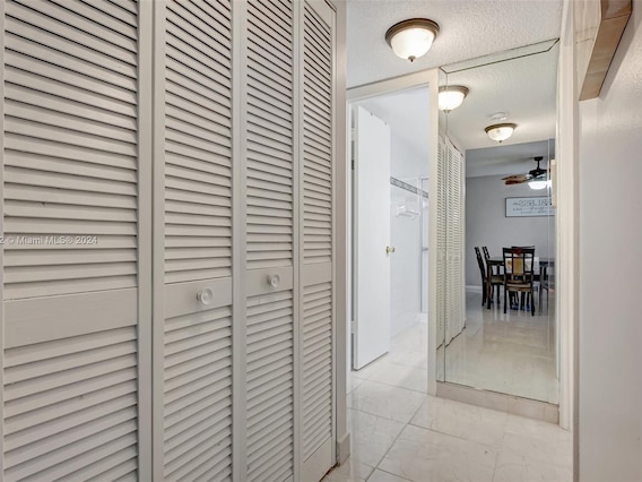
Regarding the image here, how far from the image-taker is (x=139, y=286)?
0.86 metres

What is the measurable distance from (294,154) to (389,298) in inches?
103

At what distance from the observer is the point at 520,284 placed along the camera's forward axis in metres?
2.81

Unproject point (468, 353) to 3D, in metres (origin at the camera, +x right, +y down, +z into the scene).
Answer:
(1.18, 0.90, 2.87)

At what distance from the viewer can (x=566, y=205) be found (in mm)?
2063

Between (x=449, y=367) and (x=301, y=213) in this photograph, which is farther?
(x=449, y=367)

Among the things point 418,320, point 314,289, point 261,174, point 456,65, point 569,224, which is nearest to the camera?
point 261,174

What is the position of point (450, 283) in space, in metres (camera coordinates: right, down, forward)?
(1.02, 0.33, 2.83)

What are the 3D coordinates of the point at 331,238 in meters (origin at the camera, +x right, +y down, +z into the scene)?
(0.05, -0.01, 1.74)

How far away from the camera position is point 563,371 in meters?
2.21

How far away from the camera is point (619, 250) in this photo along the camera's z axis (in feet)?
2.17

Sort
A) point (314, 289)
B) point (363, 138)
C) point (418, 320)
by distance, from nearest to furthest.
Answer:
point (314, 289) < point (363, 138) < point (418, 320)

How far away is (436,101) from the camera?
2.70m

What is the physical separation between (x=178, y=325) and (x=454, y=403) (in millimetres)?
2323

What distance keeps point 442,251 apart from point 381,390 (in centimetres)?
118

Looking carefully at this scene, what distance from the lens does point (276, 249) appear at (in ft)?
4.46

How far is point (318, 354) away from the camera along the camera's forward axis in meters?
1.63

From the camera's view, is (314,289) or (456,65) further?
(456,65)

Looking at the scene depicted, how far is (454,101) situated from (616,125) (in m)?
2.28

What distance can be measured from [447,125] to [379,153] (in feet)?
2.72

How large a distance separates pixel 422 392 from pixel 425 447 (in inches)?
30.3

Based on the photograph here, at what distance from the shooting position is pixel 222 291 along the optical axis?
43.6 inches

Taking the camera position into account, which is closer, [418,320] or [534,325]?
[534,325]
